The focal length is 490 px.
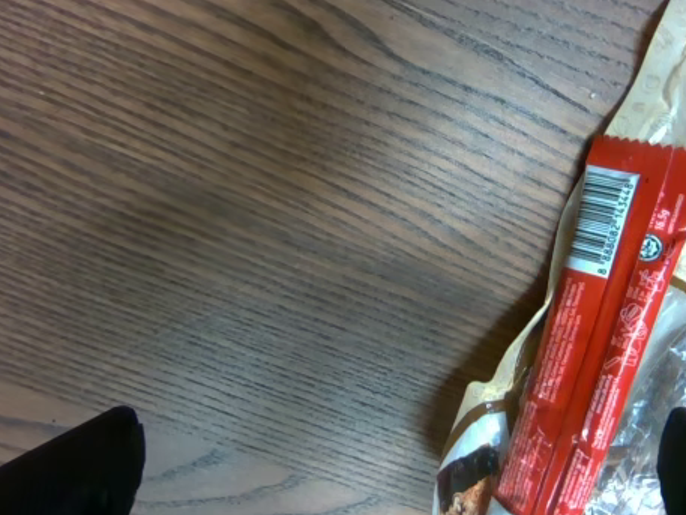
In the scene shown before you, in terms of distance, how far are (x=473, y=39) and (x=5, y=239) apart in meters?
0.16

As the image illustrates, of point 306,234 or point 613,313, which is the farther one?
point 306,234

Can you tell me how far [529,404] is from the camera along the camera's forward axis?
154mm

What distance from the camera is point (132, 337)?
0.17 metres

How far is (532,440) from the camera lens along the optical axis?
15.2 cm

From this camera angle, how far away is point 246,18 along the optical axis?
14.7cm

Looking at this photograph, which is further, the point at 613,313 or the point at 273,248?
the point at 273,248

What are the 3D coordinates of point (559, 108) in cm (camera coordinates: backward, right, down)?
(-14.8, 6.8, -4.7)

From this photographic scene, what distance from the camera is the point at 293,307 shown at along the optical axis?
0.17 metres

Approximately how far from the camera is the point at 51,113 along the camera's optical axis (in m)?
0.16

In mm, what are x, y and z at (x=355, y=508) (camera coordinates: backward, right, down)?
(-188, 5, 97)

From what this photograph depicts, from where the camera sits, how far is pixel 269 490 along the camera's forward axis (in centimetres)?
18.7

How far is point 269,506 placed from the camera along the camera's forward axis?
18.9cm

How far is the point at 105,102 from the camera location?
0.15 m

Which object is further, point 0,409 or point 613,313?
point 0,409

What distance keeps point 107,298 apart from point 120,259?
1.5 cm

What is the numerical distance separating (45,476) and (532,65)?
0.15m

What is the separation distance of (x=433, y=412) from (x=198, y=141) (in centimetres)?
12.2

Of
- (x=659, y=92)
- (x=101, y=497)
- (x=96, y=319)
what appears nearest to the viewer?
(x=101, y=497)

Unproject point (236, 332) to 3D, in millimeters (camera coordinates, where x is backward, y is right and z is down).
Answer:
(-172, -36, 26)

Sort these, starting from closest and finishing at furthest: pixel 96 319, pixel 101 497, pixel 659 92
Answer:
pixel 101 497
pixel 659 92
pixel 96 319

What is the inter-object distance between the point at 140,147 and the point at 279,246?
52mm

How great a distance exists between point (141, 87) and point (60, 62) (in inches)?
0.94
